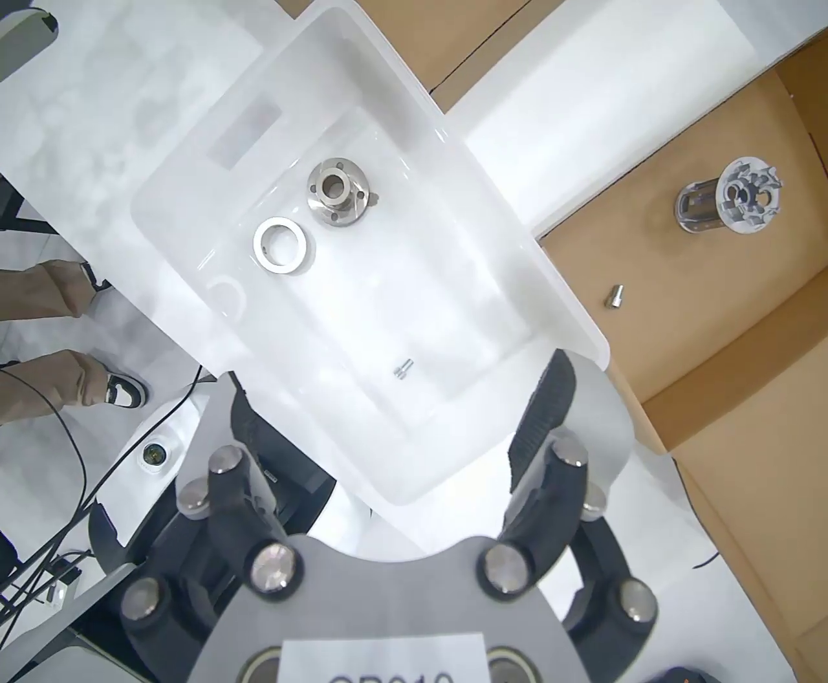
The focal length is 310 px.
Would you say the round flanged metal hub near (x=337, y=184) is wider than 80 mm? Answer: nope
Out of the round flanged metal hub near (x=337, y=184) and the small silver bolt near (x=274, y=565), which one is the farther away? Answer: the round flanged metal hub
how far is the round flanged metal hub near (x=337, y=184) from the small silver bolt near (x=274, y=565) in real life
Roughly is fine. Answer: 288 mm
